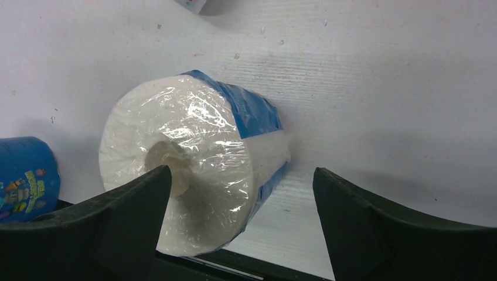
Prompt: To make the placed blue roll at (30,178) bump the white roll at (190,123) by a sideways shove, should the shove go leftward or rightward, as the camera sees it?
Response: rightward

Prompt: In a depth image where larger numbers mean farther from the camera, which would have the larger value, the placed blue roll at (30,178) or the white roll at (190,123)?
Response: the placed blue roll

Prompt: Suppose a leash fixed at the camera lets a toy go as far as the placed blue roll at (30,178) at most. Could the toy get to the white roll at (190,123)?
Response: yes

